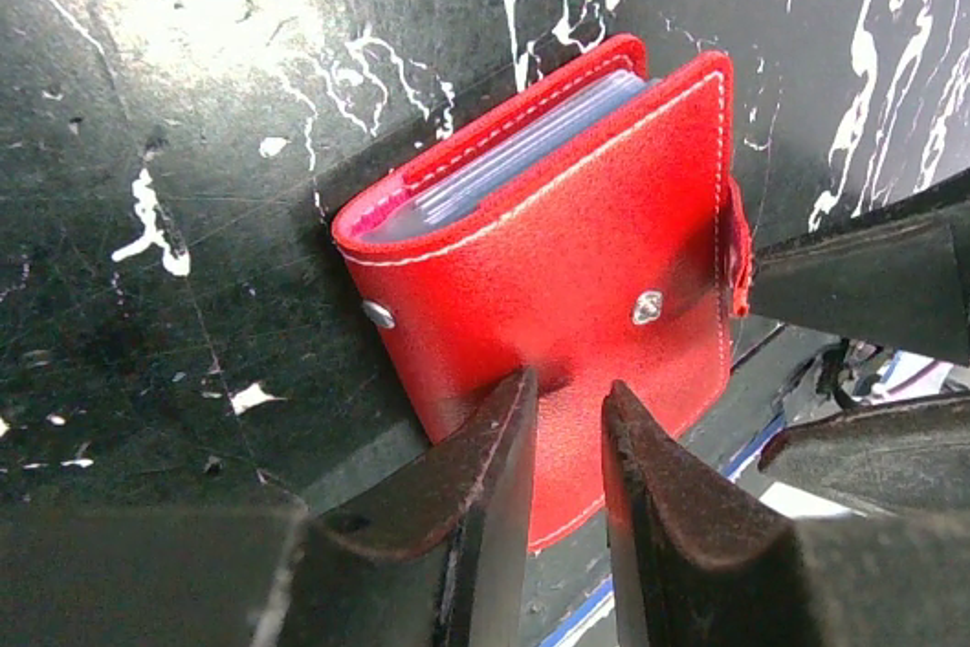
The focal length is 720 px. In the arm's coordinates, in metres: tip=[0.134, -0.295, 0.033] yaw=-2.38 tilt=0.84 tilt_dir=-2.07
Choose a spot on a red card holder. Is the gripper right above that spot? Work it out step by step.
Red card holder: at (596, 272)
Going straight down, the gripper lands at: (559, 388)
Error right in the picture ≈ 0.008 m
Error up in the picture ≈ 0.027 m
Picture right, in the arm's axes = (cos(yaw), sin(yaw)) = (cos(-2.38), sin(-2.38)) = (-0.724, -0.690)
Picture up, in the arm's axes = (-sin(yaw), cos(yaw)) = (0.690, -0.724)
Move = error right × picture right + error up × picture up = 0.008 × (-0.724, -0.690) + 0.027 × (0.690, -0.724) = (0.013, -0.025) m
New position = tip + move = (0.134, -0.295) + (0.013, -0.025) = (0.147, -0.320) m
Length of the move = √(0.013² + (-0.025)²) = 0.028 m
Lined up (within 0.02 m)? 0.028 ≥ 0.02, so no
